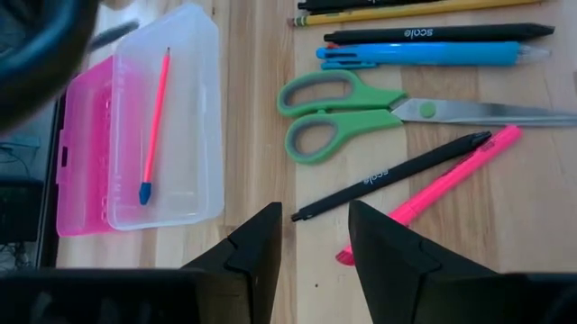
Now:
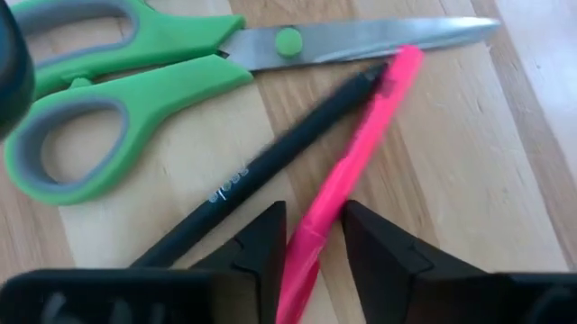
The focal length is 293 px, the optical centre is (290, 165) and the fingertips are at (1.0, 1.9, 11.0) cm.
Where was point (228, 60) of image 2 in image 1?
[391, 113]
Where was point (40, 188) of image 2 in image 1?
[293, 153]
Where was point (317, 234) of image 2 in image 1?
[412, 210]
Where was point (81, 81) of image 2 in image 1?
[321, 111]
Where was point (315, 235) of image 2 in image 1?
[411, 210]
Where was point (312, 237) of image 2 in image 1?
[409, 211]
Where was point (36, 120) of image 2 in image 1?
[298, 124]
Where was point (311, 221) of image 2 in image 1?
[412, 207]
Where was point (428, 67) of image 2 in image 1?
[526, 137]
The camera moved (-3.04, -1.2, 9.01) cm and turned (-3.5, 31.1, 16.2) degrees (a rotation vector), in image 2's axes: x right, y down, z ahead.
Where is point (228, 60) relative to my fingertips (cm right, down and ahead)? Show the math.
Same point in image 1: (391, 113)
Lens distortion: small
Without the rotation = (391, 113) rotated by (3.5, -31.1, -16.2) degrees = (208, 92)
Disparity in y = 92 - 60 = 32 px
Pixels from centre = 92 - 165 = -73 px
Depth = (focal length * move down - pixels from centre * move ahead) / disparity = (293 * (-1.2) - (-73) * 9.01) / 32 = (-351.6 - (-657.73)) / 32 = 306.13 / 32 = 9.6 cm
Right of the camera = (x - centre x) * depth / focal length = (228 - 290) * 9.6 / 293 = -2.0 cm
Down from the camera = (y - centre y) * depth / focal length = (60 - 165) * 9.6 / 293 = -3.4 cm
From the fingertips = (right, down, depth) - fingertips = (-2.0, -3.4, 9.6) - (1.0, 1.9, 11.0) = (-3.0, -5.3, -1.4) cm
Would closing now pinch that exact spot? no
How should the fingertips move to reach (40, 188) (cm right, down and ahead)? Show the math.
Same point in image 1: (293, 153)
Lens distortion: small
Without the rotation = (293, 153) rotated by (3.5, -31.1, -16.2) degrees = (112, 156)
Disparity in x = 112 - 40 = 72 px
Pixels from centre = 112 - 290 = -178 px
Depth = (focal length * move right - pixels from centre * move ahead) / disparity = (293 * (-3.04) - (-178) * 9.01) / 72 = (-890.72 - (-1603.78)) / 72 = 713.06 / 72 = 9.9 cm
Right of the camera = (x - centre x) * depth / focal length = (40 - 290) * 9.9 / 293 = -8.4 cm
Down from the camera = (y - centre y) * depth / focal length = (188 - 165) * 9.9 / 293 = 0.8 cm
From the fingertips = (right, down, depth) - fingertips = (-8.4, 0.8, 9.9) - (1.0, 1.9, 11.0) = (-9.4, -1.1, -1.1) cm
Would closing now pinch that exact spot? no
